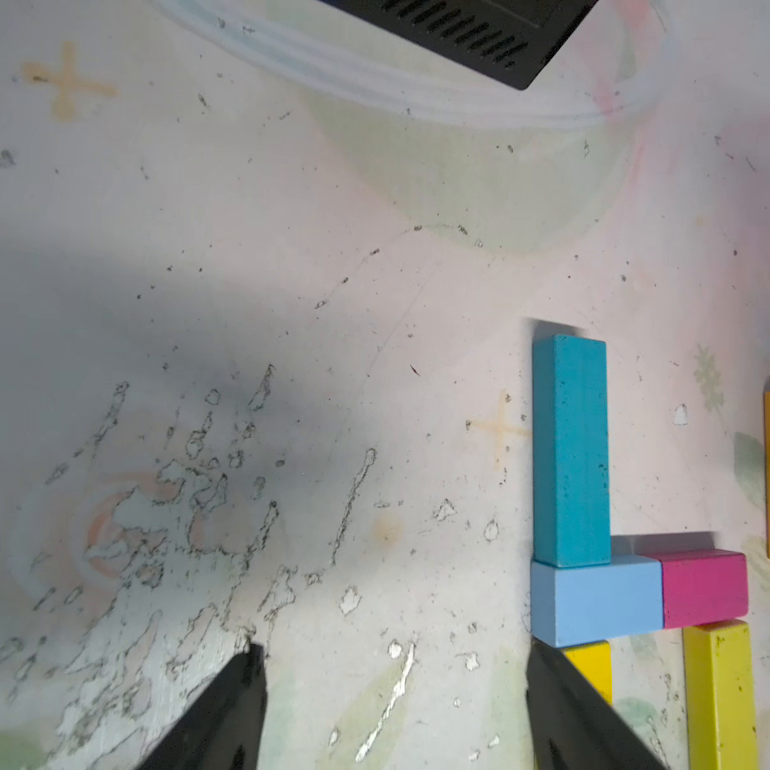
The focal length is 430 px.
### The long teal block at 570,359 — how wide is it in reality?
The long teal block at 570,359 is roughly 3.1 centimetres across.

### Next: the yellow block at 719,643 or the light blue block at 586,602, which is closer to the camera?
In the depth comparison of the yellow block at 719,643 and the light blue block at 586,602, the closer one is the light blue block.

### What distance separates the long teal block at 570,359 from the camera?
The distance from the camera to the long teal block at 570,359 comes out to 17.9 centimetres.

